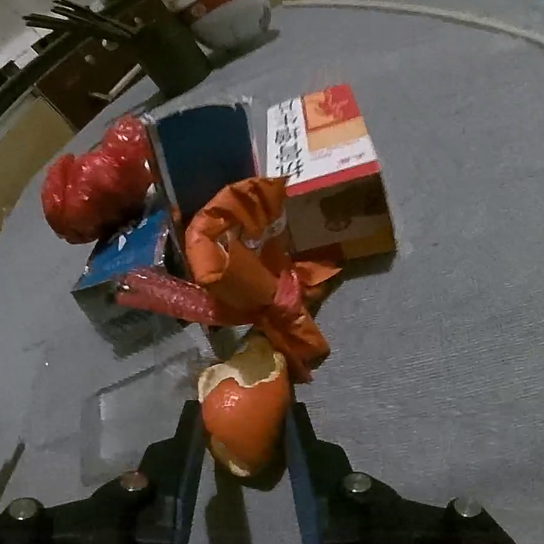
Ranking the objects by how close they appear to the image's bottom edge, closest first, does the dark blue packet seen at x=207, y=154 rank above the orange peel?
No.
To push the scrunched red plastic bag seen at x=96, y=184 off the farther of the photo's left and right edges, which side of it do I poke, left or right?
Left.
